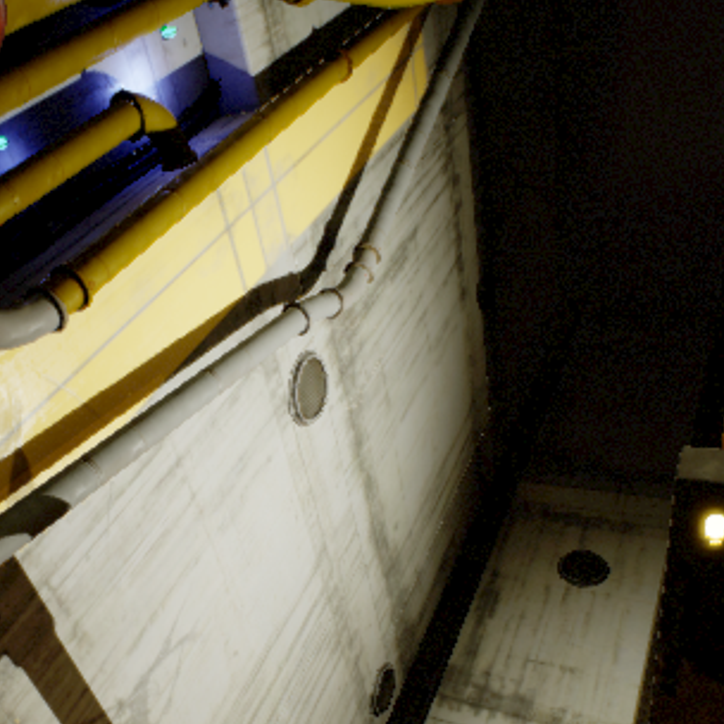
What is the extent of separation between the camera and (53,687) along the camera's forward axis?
16.7 ft

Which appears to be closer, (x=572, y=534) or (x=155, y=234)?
(x=155, y=234)

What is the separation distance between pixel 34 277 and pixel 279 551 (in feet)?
14.4

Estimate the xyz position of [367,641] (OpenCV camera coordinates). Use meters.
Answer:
(0.08, 4.11, 10.95)

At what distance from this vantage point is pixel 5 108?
4780 millimetres

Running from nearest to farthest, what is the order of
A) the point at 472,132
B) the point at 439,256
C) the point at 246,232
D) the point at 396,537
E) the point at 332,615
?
the point at 246,232, the point at 332,615, the point at 396,537, the point at 439,256, the point at 472,132

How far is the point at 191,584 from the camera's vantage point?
6741 mm

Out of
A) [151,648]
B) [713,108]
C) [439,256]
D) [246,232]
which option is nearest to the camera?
[151,648]

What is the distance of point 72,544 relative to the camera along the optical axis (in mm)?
5276

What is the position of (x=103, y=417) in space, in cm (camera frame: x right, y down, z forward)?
(-198, 42, 558)

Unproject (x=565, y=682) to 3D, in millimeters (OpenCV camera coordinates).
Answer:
(3209, 5200, 12542)

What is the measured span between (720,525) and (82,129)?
183 inches

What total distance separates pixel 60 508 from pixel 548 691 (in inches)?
405

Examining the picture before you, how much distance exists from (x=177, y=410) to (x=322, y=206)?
3915 mm

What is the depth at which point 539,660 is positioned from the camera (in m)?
12.9

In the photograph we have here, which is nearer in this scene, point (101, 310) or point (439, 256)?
point (101, 310)

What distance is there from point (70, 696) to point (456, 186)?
999 centimetres

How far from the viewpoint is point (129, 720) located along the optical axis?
5939mm

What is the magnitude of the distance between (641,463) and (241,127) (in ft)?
41.5

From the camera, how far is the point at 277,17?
773 cm

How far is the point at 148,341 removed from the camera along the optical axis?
6068mm

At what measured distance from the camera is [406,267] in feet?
37.0

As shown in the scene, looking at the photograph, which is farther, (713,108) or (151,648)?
(713,108)
